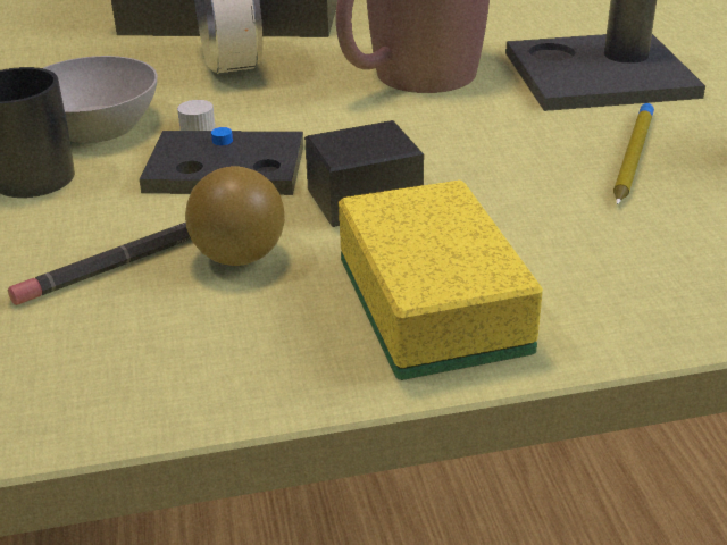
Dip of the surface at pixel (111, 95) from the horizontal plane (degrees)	50 deg
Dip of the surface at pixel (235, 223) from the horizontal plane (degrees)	67 deg
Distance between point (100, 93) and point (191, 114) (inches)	3.2 inches
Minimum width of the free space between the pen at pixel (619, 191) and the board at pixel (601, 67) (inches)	0.6 inches
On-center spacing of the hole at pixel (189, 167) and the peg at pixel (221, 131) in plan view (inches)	1.4 inches
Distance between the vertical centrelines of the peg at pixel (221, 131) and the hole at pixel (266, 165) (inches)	1.7 inches
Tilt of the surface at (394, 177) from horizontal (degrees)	90 deg
